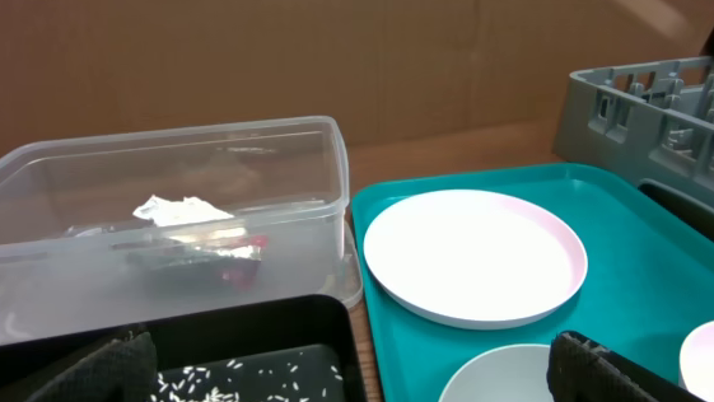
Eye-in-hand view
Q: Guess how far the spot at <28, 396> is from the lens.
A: Approx. 6.0 centimetres
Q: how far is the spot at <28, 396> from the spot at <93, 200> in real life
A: Approx. 44.2 centimetres
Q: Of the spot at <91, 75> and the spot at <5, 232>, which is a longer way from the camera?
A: The spot at <91, 75>
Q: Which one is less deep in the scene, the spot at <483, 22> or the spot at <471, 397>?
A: The spot at <471, 397>
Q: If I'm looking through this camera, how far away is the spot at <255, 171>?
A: Approx. 44.8 centimetres
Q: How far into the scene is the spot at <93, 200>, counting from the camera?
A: Approx. 43.5 centimetres
